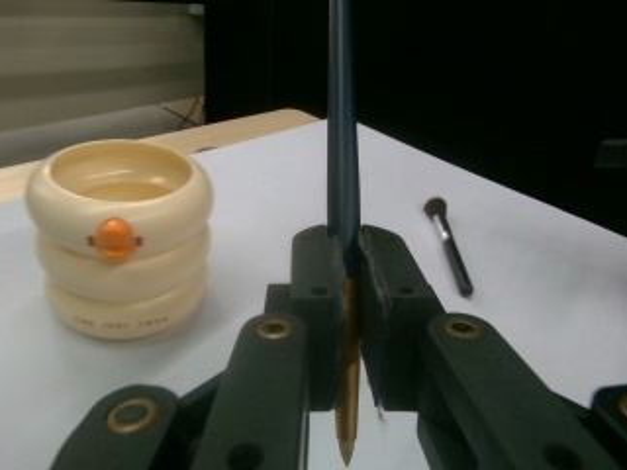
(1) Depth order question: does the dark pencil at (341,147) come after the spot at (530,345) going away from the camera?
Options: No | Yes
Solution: No
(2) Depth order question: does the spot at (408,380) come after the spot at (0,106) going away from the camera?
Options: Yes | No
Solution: No
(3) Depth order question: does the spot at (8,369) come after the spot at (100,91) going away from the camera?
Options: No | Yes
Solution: No
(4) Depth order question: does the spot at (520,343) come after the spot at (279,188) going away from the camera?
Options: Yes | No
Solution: No
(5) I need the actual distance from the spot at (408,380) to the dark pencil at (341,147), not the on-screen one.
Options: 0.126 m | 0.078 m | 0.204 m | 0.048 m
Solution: 0.048 m
